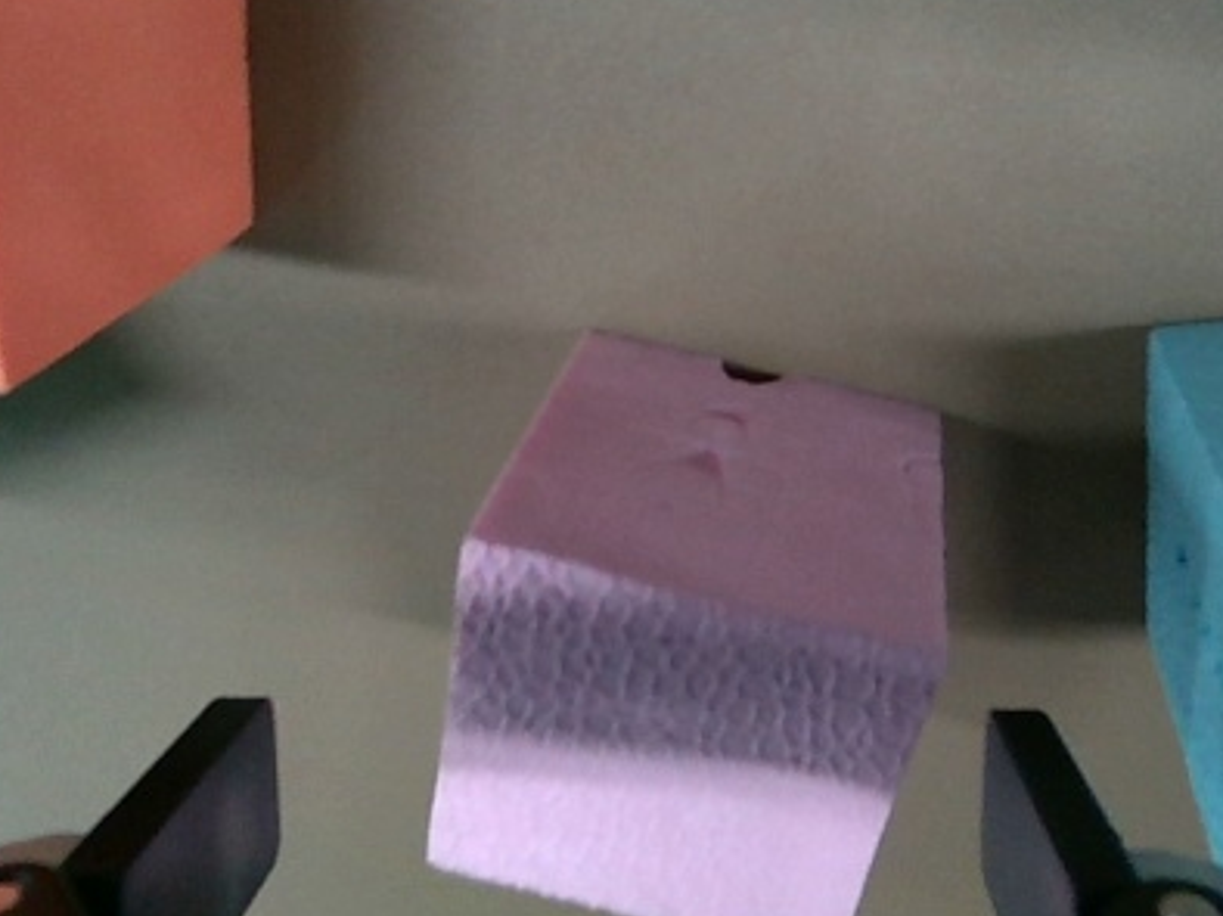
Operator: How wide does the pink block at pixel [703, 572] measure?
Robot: ~5.9 centimetres
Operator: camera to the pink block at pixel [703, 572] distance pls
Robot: ~15.0 centimetres
